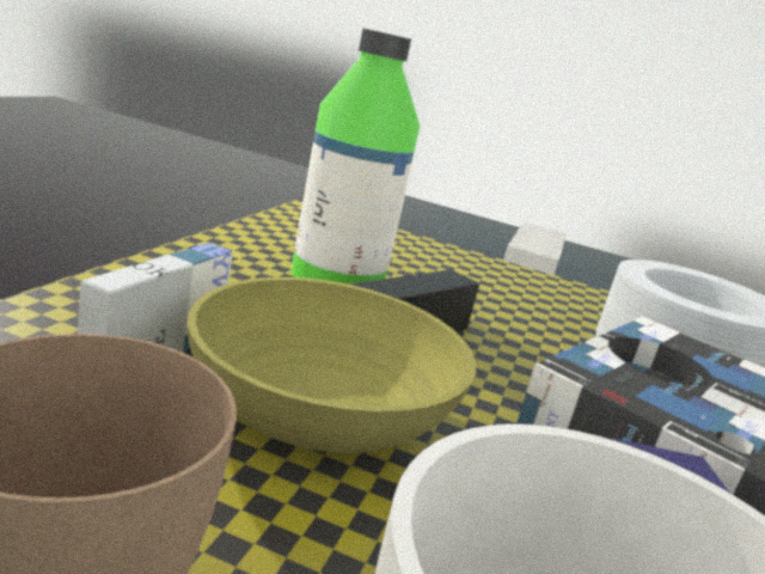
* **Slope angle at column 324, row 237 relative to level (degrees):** 90°
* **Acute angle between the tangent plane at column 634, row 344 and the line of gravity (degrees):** 1°
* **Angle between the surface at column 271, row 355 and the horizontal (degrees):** 34°
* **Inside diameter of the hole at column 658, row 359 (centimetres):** 5.0cm
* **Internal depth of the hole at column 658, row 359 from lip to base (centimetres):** 1.5cm
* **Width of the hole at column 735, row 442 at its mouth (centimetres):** 1.5cm
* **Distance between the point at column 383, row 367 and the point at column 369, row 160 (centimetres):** 13.4cm
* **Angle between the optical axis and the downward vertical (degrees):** 70°
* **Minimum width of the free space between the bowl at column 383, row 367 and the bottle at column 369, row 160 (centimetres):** 8.0cm
